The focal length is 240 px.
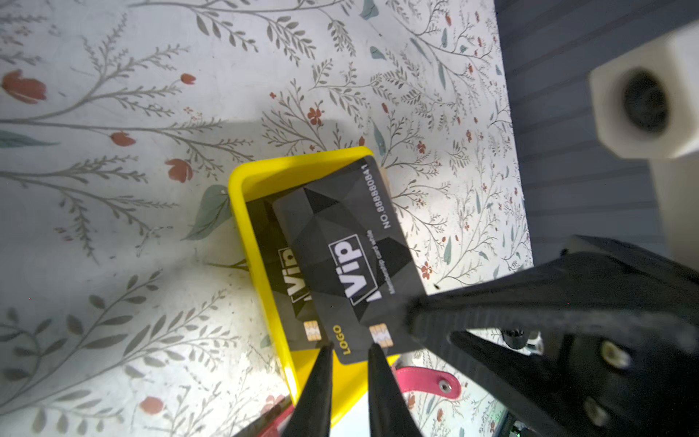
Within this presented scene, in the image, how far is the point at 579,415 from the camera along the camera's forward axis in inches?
3.45

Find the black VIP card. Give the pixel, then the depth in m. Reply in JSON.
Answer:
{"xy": [340, 242], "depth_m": 0.112}

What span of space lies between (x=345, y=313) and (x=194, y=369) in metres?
0.082

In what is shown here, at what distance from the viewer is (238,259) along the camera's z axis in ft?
0.465

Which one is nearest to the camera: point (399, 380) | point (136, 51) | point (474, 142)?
point (136, 51)

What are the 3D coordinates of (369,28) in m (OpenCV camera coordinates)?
(0.019, -0.168, 0.231)

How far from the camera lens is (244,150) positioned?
14.8cm

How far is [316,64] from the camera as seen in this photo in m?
0.188

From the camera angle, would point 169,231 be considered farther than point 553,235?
No

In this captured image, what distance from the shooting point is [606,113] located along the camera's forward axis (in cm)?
8.9

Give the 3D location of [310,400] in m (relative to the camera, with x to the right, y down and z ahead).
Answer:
(-0.011, 0.046, 0.067)

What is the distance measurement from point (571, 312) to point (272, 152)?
0.162 meters

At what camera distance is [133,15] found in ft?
0.389

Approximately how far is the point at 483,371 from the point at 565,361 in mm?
34

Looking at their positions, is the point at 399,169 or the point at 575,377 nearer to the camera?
the point at 575,377

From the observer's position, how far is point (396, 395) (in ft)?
0.225

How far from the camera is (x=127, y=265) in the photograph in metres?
0.111

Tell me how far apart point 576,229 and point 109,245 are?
0.675 metres
